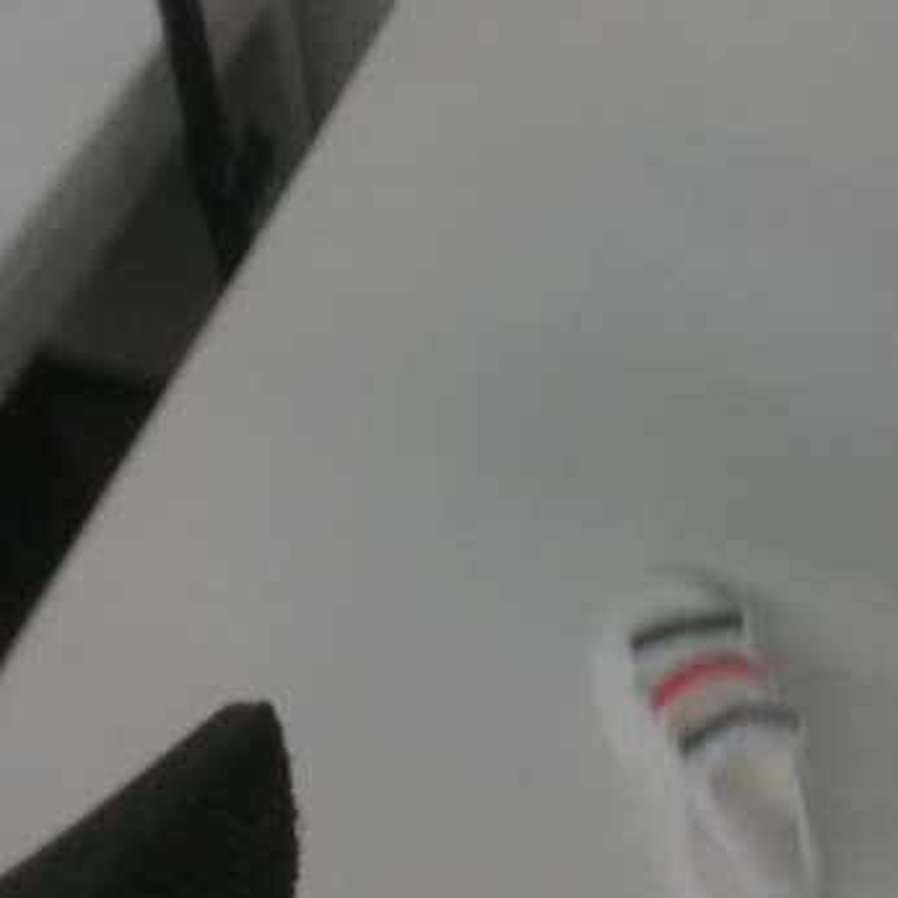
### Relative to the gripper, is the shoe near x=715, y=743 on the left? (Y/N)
N

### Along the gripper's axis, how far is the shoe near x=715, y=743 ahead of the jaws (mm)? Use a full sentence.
Moving straight along its axis, the tool tip reaches the level of the shoe near x=715, y=743 after 191 mm.

